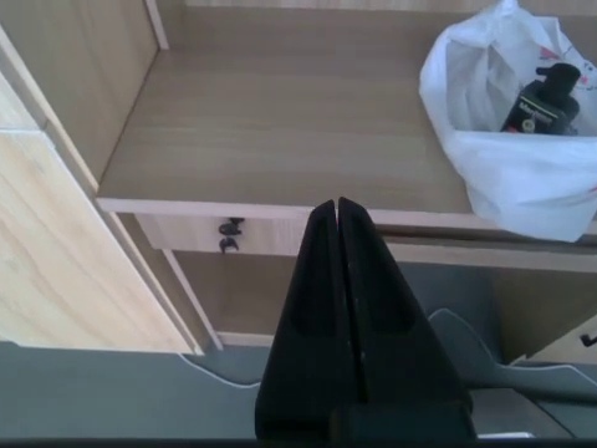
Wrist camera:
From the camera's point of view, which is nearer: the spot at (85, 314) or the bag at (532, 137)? bag at (532, 137)
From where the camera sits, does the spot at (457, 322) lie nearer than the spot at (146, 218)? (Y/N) N
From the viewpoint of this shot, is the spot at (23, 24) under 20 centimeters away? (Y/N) N
